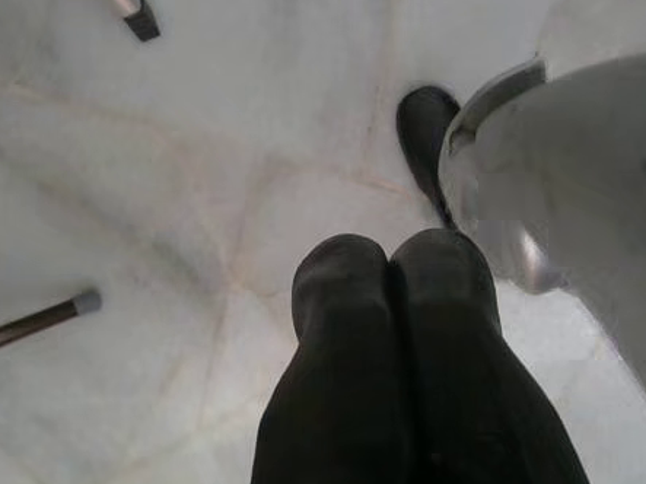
1. What's the camera depth reading for point 129,91 (centimetres)?
Approx. 59.7 cm.
2. the camera and point 158,378 less than 46 cm apart? Answer yes or no.
No.
3. How far away does point 385,191 sit from the point where this was shot (centimetres)?
Approx. 60.0 cm.
